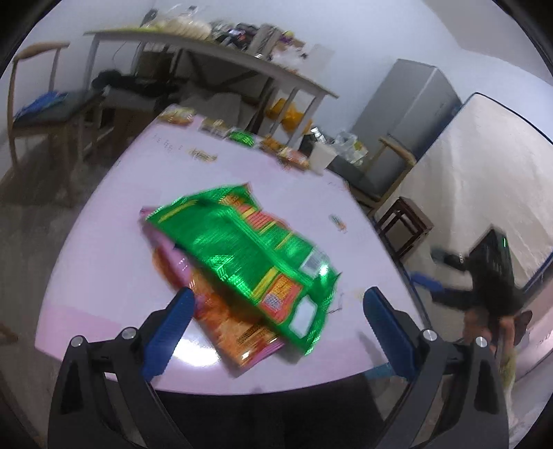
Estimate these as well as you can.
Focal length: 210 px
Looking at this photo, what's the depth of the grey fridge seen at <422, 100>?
approx. 122.7 centimeters
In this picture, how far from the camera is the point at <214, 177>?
approx. 35.5 centimeters
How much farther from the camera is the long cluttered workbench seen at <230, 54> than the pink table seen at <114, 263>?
approx. 39.5 centimeters
